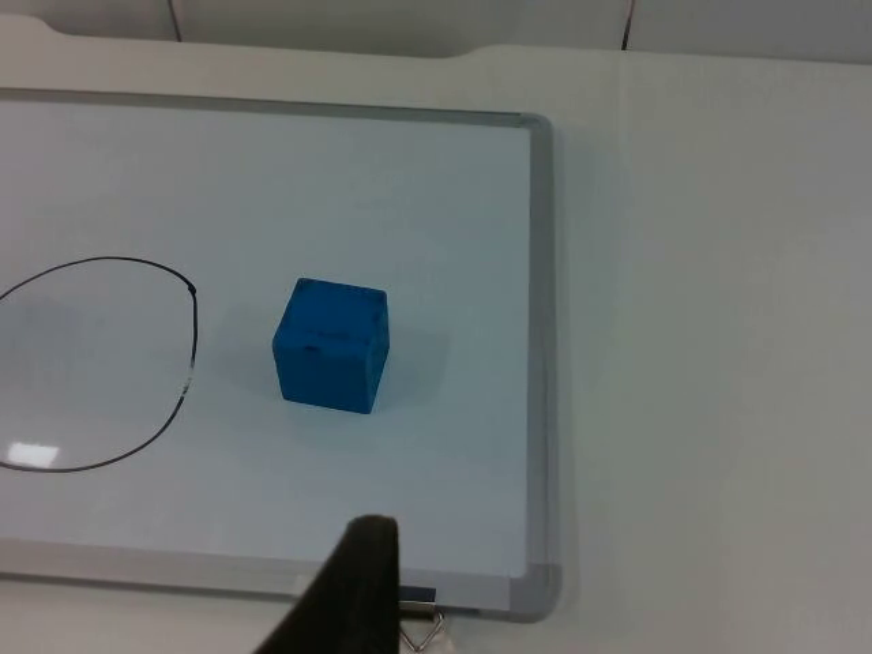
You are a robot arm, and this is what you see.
<question>need width of the blue cube</question>
<answer>6.4 cm</answer>
<question>Say the depth of the blue cube.</question>
<answer>42.6 cm</answer>
